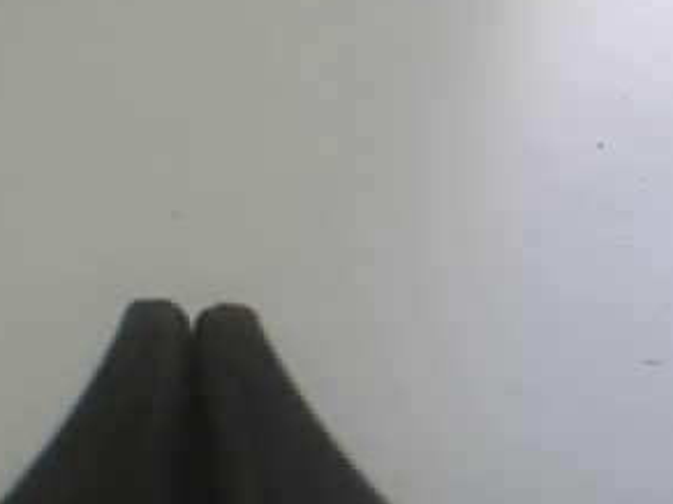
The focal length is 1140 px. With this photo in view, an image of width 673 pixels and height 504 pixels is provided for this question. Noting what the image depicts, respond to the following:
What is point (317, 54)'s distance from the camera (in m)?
0.433

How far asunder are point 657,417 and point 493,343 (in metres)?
0.045

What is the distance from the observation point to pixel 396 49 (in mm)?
441

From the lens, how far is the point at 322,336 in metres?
0.333

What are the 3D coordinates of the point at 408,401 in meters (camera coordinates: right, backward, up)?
(0.019, -0.321, -0.039)

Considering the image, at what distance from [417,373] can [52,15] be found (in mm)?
212

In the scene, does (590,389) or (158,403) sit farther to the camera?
(590,389)

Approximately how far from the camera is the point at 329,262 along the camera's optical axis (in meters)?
0.354

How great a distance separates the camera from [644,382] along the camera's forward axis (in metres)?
0.335

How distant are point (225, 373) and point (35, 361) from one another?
0.227 m

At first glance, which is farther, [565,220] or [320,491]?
[565,220]

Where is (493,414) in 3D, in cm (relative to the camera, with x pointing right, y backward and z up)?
(4.1, -32.1, -4.2)

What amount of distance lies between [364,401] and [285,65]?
15.4 centimetres

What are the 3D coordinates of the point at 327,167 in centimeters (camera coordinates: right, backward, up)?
(-0.3, -38.7, 2.8)

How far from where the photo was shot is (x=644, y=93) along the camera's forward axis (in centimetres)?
43.5

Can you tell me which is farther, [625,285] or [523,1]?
[523,1]

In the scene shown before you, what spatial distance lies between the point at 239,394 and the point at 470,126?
0.322 meters

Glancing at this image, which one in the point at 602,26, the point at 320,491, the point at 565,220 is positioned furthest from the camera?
the point at 602,26

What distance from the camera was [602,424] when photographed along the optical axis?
324mm

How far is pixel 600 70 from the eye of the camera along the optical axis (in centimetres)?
44.3

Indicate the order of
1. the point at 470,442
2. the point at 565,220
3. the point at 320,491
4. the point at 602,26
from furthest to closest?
the point at 602,26 → the point at 565,220 → the point at 470,442 → the point at 320,491

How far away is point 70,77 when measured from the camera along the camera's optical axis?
407mm
